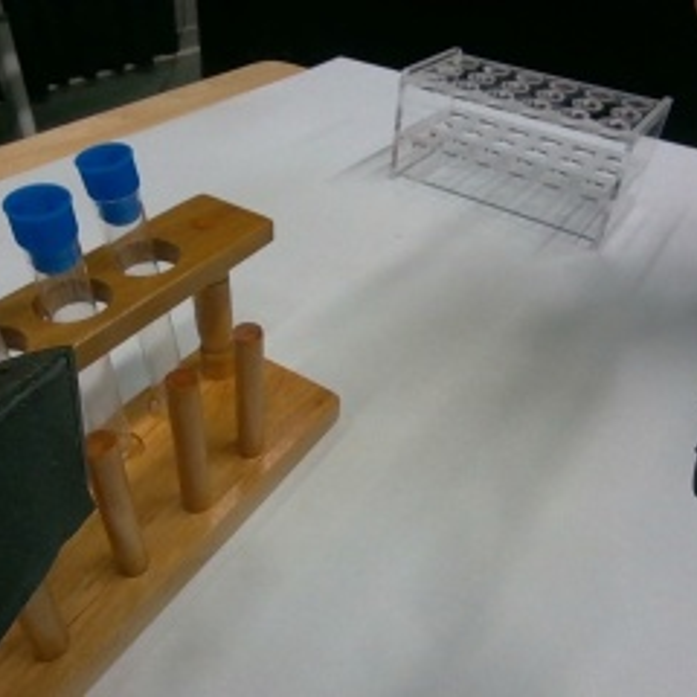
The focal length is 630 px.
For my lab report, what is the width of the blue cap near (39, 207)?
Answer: I'd say 14 mm.
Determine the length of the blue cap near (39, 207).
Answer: I make the blue cap near (39, 207) about 22 mm.
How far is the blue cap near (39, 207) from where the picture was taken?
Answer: Looks like 155 mm.
